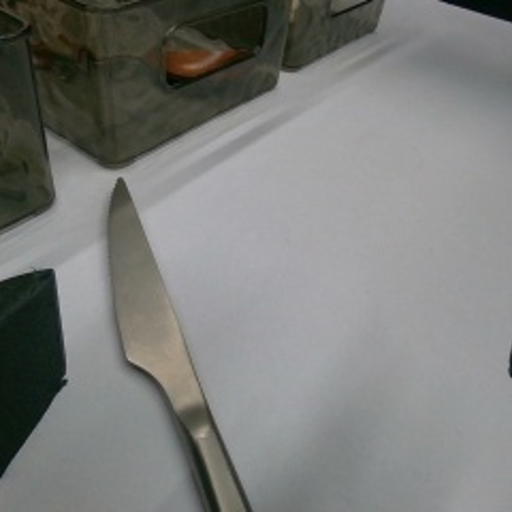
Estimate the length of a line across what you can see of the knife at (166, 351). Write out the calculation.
Real size: about 1.8 cm
Endpoints: (134, 364), (184, 345)
Size in the image = sqrt((184 - 134)^2 + (364 - 345)^2) = 53 px
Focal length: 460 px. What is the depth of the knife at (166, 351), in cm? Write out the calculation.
Distance = focal length * real size / size in the image = 460 * 1.8 / 53 = 15.6 cm
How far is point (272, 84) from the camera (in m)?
0.31
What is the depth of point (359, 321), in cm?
18.8
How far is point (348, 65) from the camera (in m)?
0.36
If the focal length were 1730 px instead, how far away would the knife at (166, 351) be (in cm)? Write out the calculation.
Distance = focal length * real size / size in the image = 1730 * 1.8 / 53 = 58.8 cm
